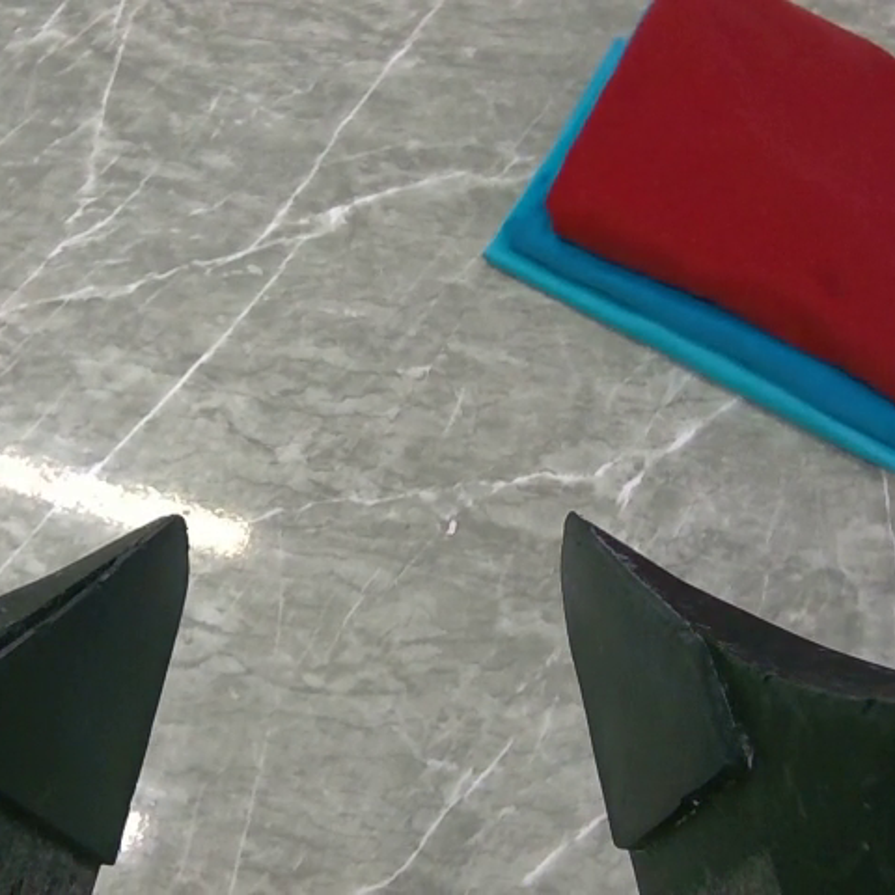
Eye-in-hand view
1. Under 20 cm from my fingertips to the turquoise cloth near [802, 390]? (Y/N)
N.
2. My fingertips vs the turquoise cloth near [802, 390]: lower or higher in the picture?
Lower.
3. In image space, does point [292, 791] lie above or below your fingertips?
Below.
